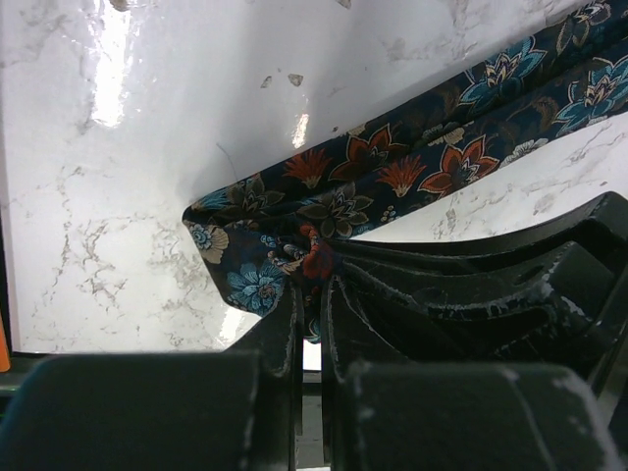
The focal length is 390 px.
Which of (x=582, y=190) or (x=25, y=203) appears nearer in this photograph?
(x=25, y=203)

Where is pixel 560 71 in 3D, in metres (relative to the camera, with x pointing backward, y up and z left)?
(-0.165, 0.072, -0.104)

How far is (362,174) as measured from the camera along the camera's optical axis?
0.176 metres

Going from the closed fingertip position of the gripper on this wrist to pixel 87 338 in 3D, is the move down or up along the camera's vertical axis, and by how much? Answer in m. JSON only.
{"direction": "down", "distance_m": 0.038}

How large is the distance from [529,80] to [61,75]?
0.605ft

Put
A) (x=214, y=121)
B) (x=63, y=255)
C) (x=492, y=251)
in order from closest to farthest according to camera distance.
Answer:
1. (x=492, y=251)
2. (x=214, y=121)
3. (x=63, y=255)

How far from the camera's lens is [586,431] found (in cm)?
3.0

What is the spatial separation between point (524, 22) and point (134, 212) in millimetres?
184

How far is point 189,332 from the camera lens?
0.742 feet

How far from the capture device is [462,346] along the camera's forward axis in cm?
10.4

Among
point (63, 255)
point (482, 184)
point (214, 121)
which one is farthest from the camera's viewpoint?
point (482, 184)

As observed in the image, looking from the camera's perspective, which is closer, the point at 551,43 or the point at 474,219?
the point at 551,43

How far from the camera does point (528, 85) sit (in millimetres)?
166

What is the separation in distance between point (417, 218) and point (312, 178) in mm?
68

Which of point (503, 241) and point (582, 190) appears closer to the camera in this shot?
point (503, 241)

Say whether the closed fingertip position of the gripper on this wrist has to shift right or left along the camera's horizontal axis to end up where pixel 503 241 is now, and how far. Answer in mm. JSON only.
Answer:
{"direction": "right", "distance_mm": 62}

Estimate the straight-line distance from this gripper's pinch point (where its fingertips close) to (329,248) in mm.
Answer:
15

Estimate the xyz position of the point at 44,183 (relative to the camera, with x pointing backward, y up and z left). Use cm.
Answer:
(-15.5, 2.2, 11.2)

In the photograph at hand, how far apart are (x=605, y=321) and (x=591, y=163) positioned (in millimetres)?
177

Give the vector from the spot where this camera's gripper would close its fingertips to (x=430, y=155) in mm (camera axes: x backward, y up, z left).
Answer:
(-19, 54, -50)

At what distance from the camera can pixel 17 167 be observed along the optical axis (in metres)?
0.149

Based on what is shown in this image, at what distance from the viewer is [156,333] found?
221mm

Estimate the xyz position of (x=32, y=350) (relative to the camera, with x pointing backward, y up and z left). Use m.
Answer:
(-0.209, -0.062, 0.157)

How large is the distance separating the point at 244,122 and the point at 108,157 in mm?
57

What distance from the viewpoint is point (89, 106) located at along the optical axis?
0.141 meters

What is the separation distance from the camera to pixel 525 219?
0.228 m

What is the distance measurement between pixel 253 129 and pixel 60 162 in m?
0.077
